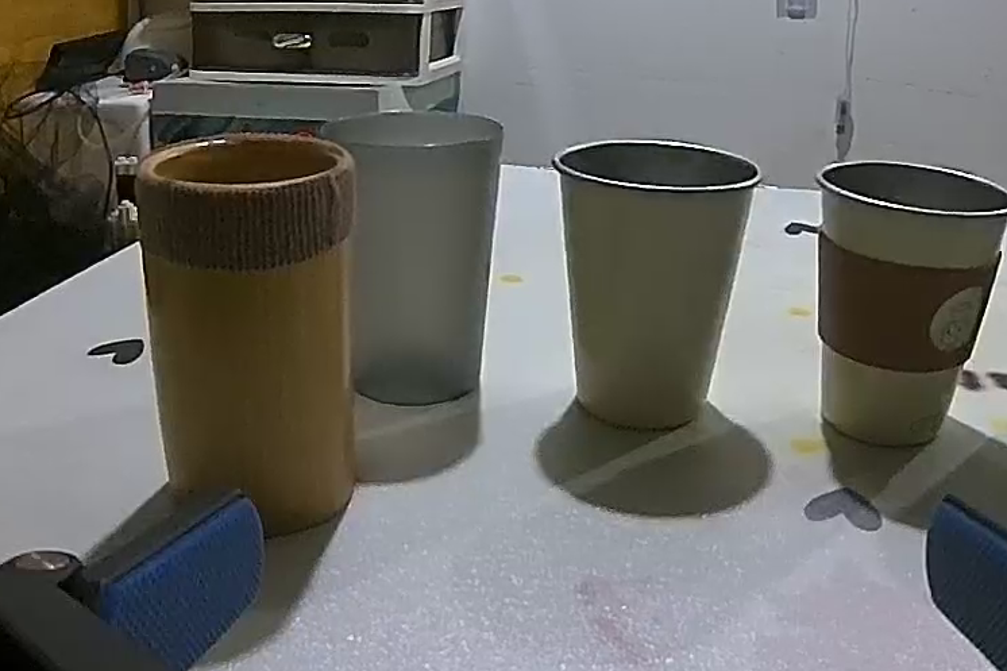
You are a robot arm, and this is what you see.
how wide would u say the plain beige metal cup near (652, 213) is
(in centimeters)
Around 5.9 cm.
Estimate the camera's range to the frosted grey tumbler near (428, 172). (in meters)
Around 0.360 m.
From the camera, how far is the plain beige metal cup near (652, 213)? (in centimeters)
Around 34.5 cm.
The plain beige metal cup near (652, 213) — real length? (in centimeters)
Around 11.2 cm.
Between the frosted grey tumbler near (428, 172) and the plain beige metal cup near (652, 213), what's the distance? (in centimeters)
Around 8.2 cm.
